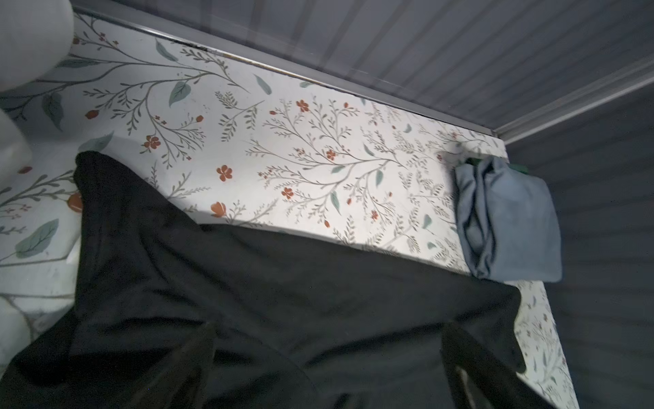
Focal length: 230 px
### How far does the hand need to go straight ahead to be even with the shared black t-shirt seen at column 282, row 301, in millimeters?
118mm

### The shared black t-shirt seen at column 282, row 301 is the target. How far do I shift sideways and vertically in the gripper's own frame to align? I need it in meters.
left: 0.046m, down: 0.111m

